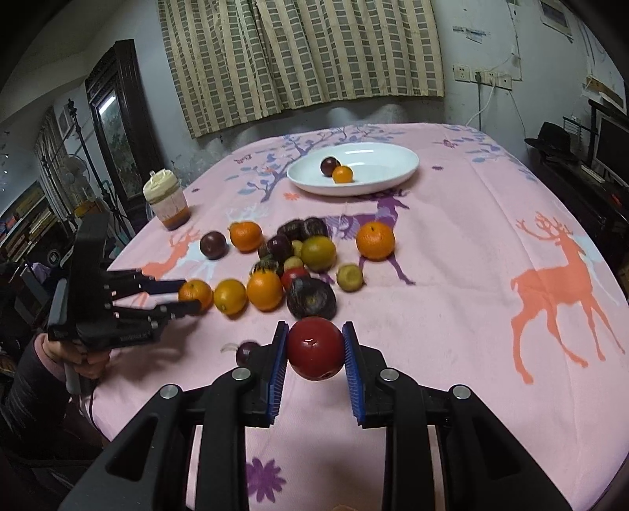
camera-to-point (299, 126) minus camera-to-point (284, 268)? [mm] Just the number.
875
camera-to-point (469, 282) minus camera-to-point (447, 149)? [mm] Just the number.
-268
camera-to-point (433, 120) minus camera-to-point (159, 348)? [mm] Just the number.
721
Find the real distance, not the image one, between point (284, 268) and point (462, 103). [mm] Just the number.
1254
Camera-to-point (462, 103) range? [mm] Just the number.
829
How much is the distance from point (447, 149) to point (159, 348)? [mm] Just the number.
679
